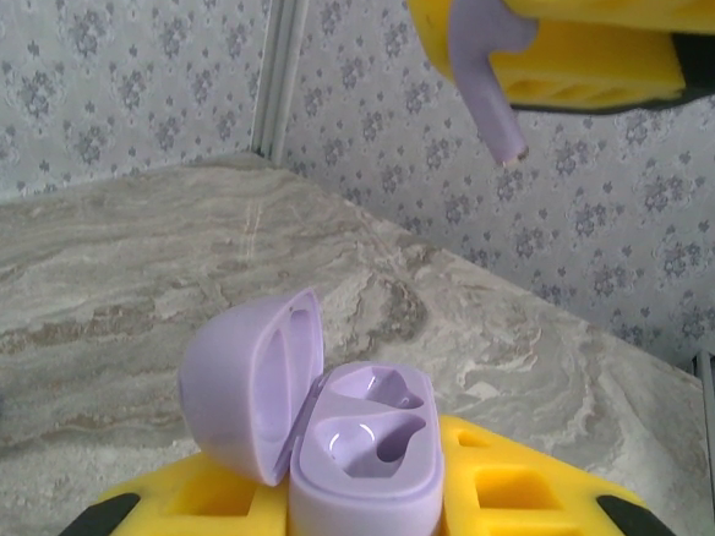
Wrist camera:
What distance separates the charging case @ (359, 461) from the camera?
0.071 metres
For this photo, is the point at (560, 108) or the point at (520, 415) closer to the camera?
The point at (560, 108)
In this picture, how far from the camera is the point at (163, 271)?
0.472 metres
I want to know how far the point at (416, 11) is from the charging case @ (359, 461).
0.074 metres
Give the depth of the point at (148, 290) relative to the camera.
0.442 metres
How far are the point at (389, 295) and the point at (520, 415) from each other?
0.185 metres
0.2 metres: is the point at (389, 295) farther than that from the camera?
Yes
